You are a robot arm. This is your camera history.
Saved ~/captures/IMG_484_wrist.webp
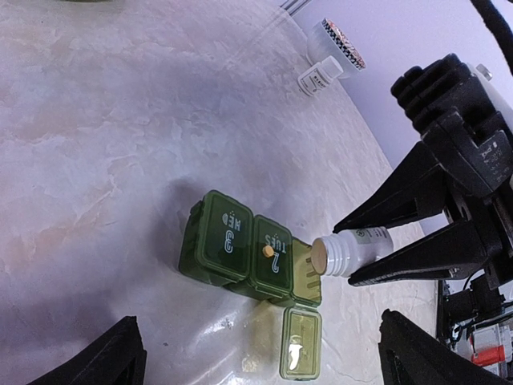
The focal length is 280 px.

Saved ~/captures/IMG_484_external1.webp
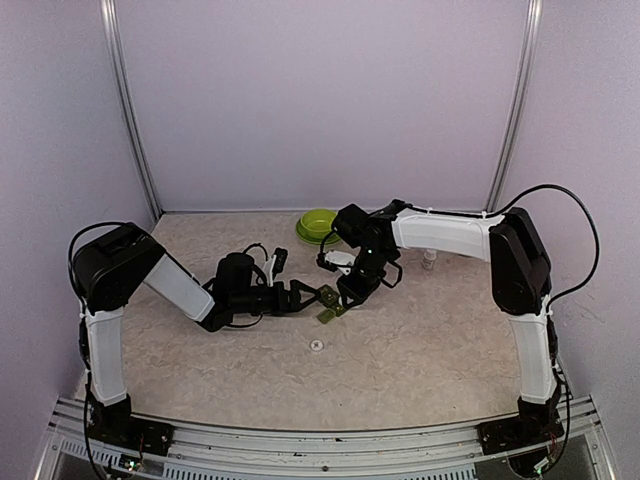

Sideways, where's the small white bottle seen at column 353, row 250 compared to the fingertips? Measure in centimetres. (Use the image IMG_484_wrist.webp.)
Right 5.2 cm.
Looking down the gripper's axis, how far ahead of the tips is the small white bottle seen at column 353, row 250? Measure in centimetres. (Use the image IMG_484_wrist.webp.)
~5.7 cm.
